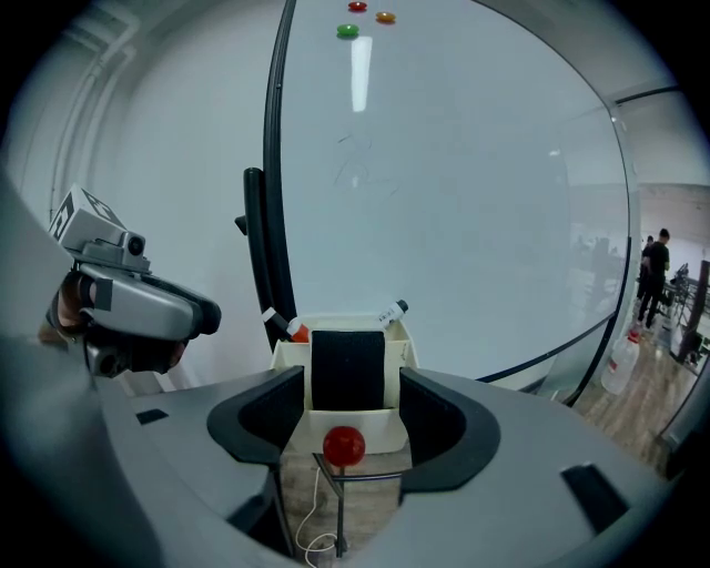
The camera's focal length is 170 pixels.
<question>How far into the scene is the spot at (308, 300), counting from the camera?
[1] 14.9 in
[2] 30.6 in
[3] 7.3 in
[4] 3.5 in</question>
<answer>3</answer>
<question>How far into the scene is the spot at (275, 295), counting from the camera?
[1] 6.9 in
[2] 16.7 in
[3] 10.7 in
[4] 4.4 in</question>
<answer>1</answer>
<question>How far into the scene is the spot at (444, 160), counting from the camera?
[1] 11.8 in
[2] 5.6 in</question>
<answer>2</answer>
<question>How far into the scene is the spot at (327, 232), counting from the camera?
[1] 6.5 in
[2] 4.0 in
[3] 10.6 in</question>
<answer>1</answer>
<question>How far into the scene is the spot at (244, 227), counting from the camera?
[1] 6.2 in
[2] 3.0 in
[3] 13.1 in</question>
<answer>1</answer>
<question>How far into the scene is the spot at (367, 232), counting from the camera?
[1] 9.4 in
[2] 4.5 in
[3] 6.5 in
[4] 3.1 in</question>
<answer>3</answer>
